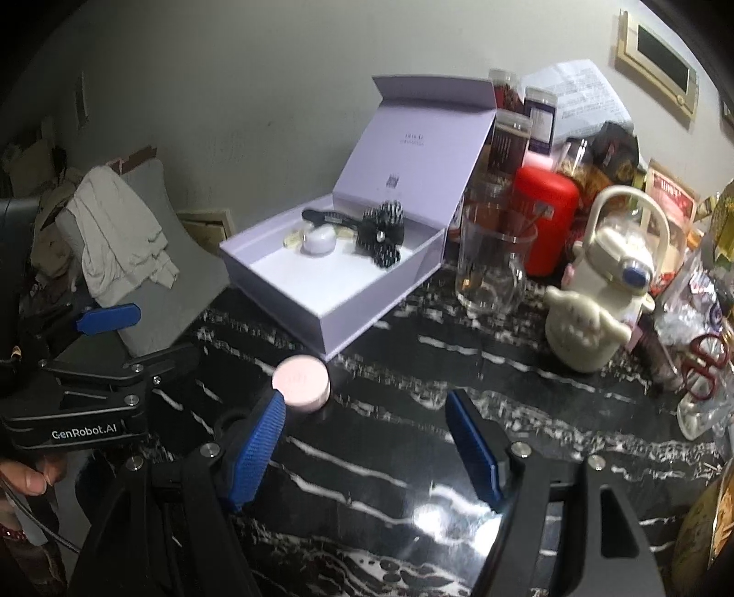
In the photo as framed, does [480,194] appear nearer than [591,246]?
No

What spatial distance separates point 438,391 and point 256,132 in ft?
2.558

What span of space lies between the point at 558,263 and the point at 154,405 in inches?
22.98

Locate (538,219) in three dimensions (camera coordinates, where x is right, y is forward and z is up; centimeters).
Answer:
(23.7, 31.5, 13.4)

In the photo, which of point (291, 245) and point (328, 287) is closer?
point (328, 287)

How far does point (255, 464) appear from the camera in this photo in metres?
0.080

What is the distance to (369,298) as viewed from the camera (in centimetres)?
28.9

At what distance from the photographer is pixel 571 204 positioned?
0.286 metres

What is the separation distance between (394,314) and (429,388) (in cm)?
10.4

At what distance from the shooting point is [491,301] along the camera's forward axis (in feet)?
0.989

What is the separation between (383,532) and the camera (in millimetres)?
164

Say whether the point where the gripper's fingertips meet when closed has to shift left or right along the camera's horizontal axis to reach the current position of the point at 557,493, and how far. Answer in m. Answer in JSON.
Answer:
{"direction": "right", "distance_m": 0.059}

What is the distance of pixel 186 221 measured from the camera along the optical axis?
3.093 feet

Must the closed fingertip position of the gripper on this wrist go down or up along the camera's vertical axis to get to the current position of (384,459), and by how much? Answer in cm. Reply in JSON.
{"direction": "down", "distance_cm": 7.8}

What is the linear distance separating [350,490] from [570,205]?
1.383 ft

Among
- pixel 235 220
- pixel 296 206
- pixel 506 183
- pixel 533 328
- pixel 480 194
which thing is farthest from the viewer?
pixel 235 220

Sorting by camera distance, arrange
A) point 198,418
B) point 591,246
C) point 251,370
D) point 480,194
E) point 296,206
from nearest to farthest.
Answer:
point 591,246, point 198,418, point 251,370, point 480,194, point 296,206

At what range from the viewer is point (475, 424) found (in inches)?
3.53

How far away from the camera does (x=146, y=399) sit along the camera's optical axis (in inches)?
3.82

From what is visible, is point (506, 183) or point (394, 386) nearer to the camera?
point (394, 386)

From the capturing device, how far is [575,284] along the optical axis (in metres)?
0.216

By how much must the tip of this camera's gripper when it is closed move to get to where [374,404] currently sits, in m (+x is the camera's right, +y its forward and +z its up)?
(0.008, 0.117, -0.042)

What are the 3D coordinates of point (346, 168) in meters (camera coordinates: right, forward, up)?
(-0.032, 0.453, 0.265)

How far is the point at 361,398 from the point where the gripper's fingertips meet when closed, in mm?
127

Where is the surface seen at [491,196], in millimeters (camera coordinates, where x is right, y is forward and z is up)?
(197, 380, 189)

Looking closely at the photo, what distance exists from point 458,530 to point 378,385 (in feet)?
0.494

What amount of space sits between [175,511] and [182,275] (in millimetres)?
857
